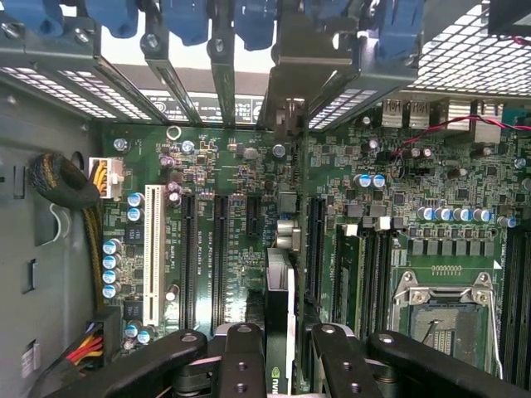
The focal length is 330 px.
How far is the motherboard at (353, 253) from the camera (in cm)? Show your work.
Physical span ~ 27.1 cm
Edges: (105, 253), (506, 253)
Apparent span = 506 - 105 = 401 px
Depth = focal length * physical span / apparent span = 330 * 27.1 / 401 = 22.3 cm
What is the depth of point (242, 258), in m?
0.214
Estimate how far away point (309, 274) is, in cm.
21.5
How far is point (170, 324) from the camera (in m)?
0.210
